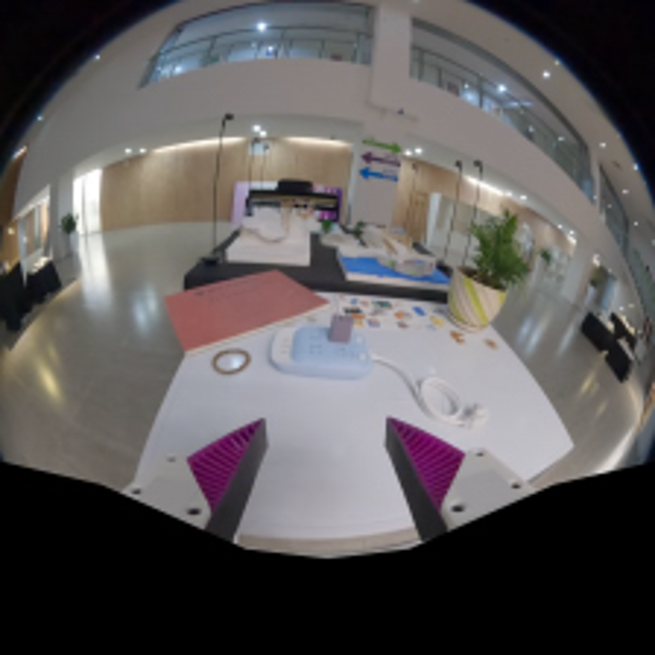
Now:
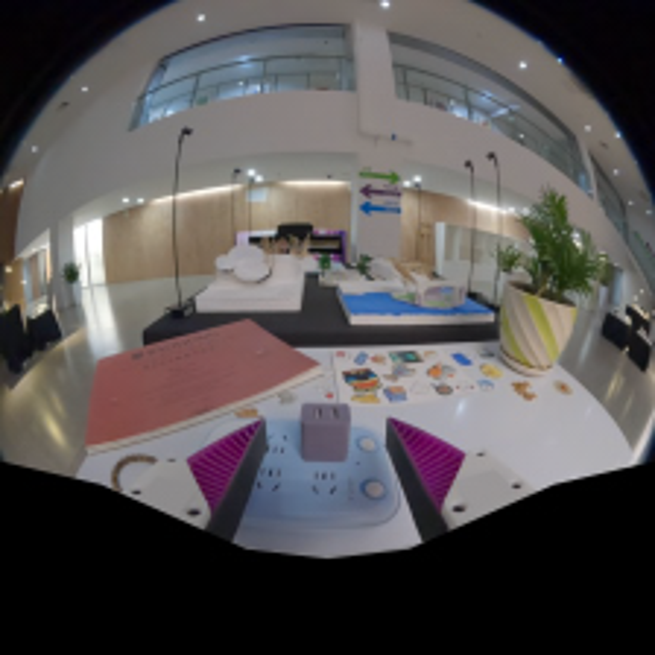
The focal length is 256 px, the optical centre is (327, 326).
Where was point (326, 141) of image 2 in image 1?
[334, 108]
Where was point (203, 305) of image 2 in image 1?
[234, 257]
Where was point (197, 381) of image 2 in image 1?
[254, 308]
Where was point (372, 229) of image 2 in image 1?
[369, 193]
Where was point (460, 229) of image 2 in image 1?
[454, 203]
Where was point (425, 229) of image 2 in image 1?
[420, 197]
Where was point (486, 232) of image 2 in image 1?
[480, 209]
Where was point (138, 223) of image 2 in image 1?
[138, 171]
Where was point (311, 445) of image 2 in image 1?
[334, 333]
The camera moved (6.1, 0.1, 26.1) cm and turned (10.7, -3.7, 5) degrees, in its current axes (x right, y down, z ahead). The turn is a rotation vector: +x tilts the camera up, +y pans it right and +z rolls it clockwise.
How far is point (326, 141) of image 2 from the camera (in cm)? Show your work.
Same point in image 1: (334, 108)
Lens distortion: too large to triangulate
Depth ≈ 275.9 cm
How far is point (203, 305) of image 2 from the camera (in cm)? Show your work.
Same point in image 1: (234, 257)
Lens distortion: too large to triangulate
Depth ≈ 73.3 cm
